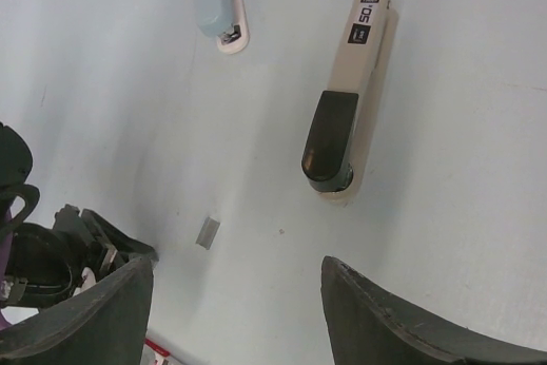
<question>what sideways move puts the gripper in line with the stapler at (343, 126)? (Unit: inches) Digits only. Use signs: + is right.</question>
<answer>2.8</answer>
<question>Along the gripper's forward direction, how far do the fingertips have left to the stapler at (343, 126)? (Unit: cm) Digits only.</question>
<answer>13.8</answer>
